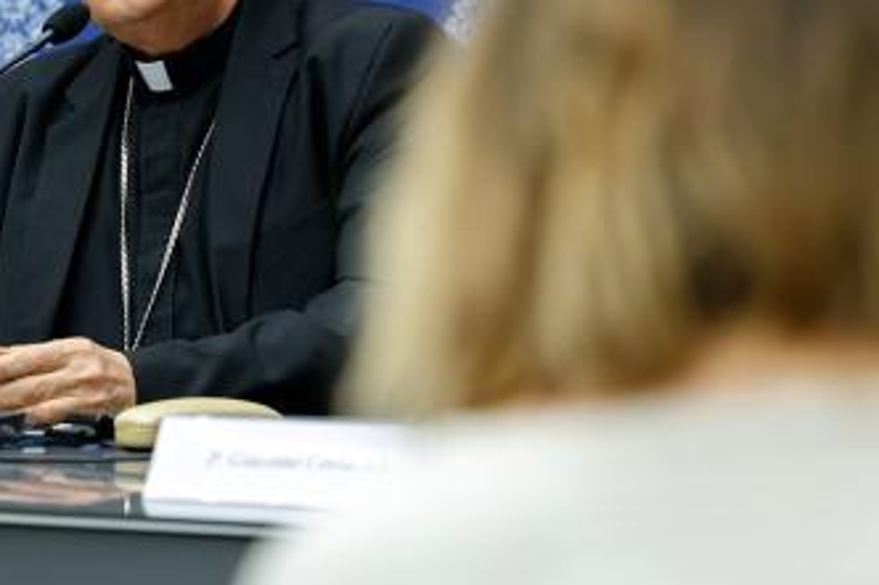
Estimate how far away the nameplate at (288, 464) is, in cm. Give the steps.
Endpoints: (150, 454), (395, 459)
True size ≈ 20.0 cm
Apparent size = √((395 - 150)² + (459 - 454)²) = 245 px
Focal length ≈ 3870 px
Depth = focal length × true size / apparent size = 3870 × 20.0 / 245 = 315.9 cm
